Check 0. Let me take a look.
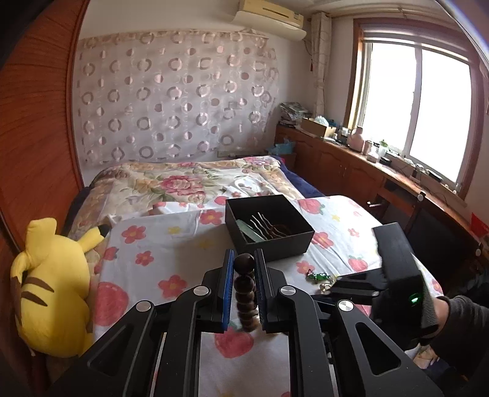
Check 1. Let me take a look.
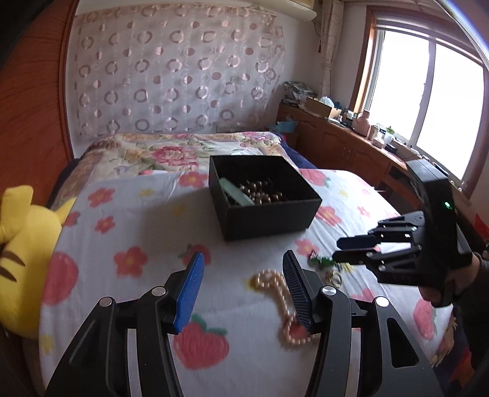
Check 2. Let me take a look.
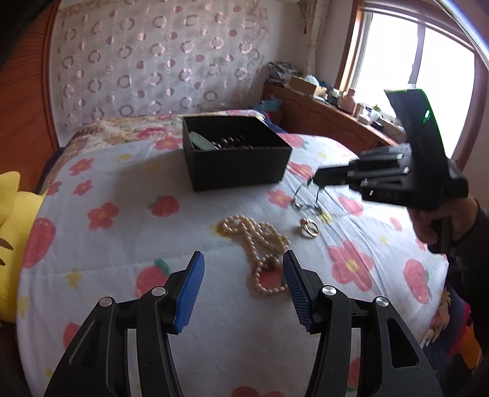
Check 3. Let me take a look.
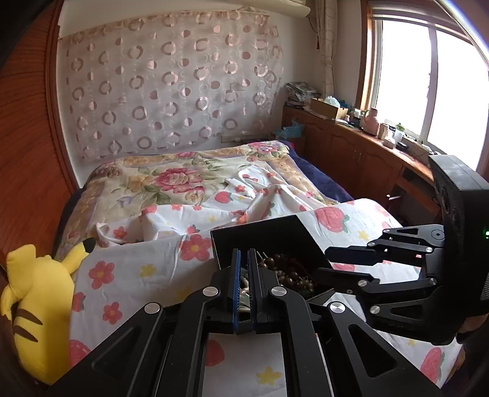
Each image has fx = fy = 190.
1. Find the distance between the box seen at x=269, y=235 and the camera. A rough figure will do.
About 27 cm
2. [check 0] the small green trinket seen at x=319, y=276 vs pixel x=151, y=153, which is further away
Pixel x=151, y=153
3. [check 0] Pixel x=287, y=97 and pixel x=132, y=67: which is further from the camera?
Pixel x=287, y=97
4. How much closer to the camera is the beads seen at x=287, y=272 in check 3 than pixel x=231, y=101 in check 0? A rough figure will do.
163 cm
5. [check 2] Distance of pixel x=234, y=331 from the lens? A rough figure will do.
About 12 cm
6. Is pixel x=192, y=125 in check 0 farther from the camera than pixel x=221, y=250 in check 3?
Yes
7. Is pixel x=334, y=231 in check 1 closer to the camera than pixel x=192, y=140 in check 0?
Yes
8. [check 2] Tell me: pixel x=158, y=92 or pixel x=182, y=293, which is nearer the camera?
Pixel x=182, y=293
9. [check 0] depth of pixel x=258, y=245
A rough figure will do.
About 28 cm
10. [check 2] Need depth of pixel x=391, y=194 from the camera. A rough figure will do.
About 12 cm
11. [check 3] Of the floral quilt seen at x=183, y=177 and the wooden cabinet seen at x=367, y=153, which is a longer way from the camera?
The wooden cabinet
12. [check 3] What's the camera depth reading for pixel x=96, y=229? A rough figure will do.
About 54 cm
